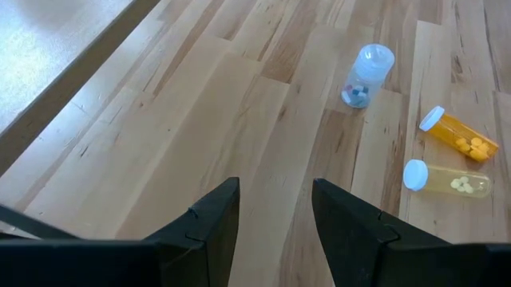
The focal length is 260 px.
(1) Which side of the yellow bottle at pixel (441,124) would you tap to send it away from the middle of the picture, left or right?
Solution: Left
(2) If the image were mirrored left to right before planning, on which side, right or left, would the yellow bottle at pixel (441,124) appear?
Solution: Left
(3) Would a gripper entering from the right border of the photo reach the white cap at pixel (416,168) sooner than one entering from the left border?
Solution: Yes
